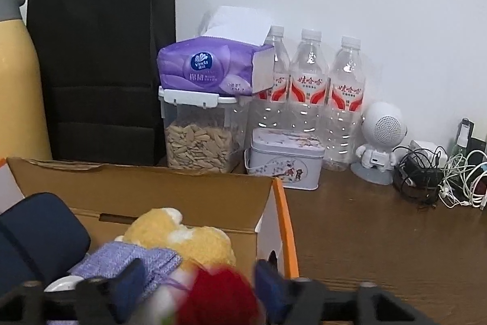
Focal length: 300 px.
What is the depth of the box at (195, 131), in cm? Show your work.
True span ≈ 11.7 cm
Edges: (164, 128), (244, 136)
Apparent span = √((244 − 164)² + (136 − 128)²) = 80 px
Distance from the camera = focal length × true span ÷ apparent span = 300 × 11.7 ÷ 80 = 43.9 cm
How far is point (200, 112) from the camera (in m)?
0.396
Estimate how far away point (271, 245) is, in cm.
24.4
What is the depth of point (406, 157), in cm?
44.5
